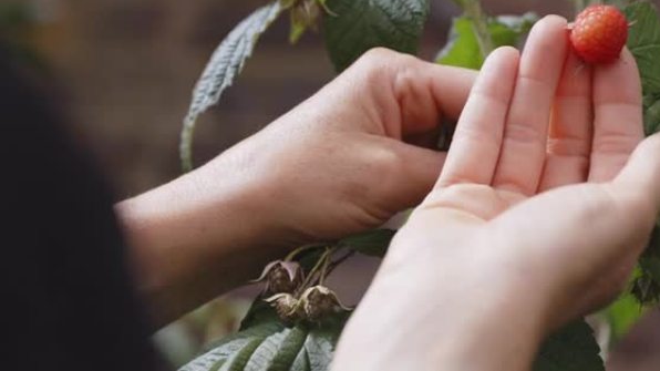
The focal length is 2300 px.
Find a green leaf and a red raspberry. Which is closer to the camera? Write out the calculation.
Green leaf: pixel (226, 70), depth ≈ 90.5 cm
Red raspberry: pixel (599, 33), depth ≈ 80.5 cm
Depths: 80.5 < 90.5
Closer to the camera: red raspberry
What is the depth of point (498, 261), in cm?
71.9
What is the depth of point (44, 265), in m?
0.593
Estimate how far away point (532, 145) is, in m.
0.818
